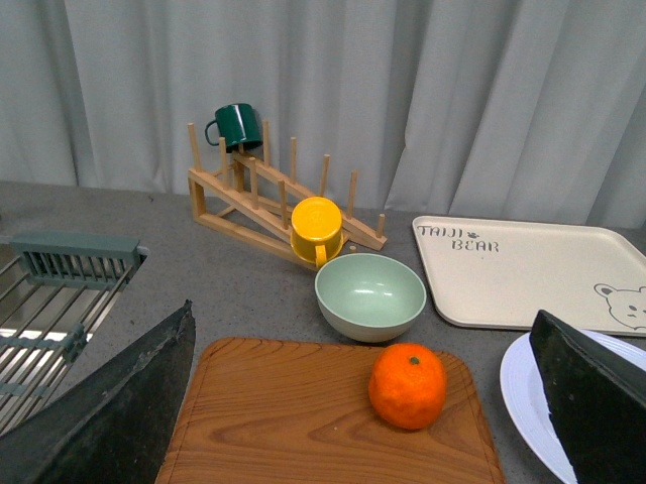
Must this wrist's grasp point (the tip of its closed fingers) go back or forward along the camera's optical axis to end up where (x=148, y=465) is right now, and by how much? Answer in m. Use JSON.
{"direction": "back", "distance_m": 0.023}

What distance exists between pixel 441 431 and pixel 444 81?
1.685ft

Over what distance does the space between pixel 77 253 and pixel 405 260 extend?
1.690 ft

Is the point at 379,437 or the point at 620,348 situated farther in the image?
the point at 620,348

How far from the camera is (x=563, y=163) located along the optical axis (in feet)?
2.34

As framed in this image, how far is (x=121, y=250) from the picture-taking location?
0.61 m

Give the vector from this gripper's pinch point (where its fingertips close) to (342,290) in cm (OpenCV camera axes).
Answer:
(1.7, 3.8, 43.2)

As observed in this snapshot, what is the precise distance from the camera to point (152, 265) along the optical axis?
0.59 metres

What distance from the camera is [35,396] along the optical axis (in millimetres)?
455

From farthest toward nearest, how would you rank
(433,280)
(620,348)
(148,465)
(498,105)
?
(498,105) > (433,280) > (620,348) > (148,465)

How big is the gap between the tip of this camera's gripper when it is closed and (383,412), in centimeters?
30.6

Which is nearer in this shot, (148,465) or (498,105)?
(148,465)

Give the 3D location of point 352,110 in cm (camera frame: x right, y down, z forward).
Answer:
(5.1, -23.0, 67.2)

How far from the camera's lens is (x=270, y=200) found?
0.71m

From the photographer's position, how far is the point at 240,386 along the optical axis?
0.41m

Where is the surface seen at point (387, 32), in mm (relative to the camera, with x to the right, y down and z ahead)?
(99, -328, 609)

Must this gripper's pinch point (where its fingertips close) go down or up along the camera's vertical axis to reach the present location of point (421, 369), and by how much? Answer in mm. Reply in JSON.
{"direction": "down", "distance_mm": 91}

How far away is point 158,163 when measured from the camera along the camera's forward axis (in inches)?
30.20

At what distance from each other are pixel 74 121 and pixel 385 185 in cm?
58.7

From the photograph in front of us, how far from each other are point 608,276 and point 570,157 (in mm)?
216

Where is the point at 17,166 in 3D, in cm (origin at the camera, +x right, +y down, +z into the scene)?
(-58.8, -15.7, 77.1)

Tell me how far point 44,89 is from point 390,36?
0.59 metres

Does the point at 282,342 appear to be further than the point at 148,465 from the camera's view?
Yes

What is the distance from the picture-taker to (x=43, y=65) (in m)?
0.67

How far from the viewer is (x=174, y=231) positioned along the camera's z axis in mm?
678

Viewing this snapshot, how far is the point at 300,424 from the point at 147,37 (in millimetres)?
635

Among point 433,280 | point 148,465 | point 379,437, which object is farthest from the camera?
point 433,280
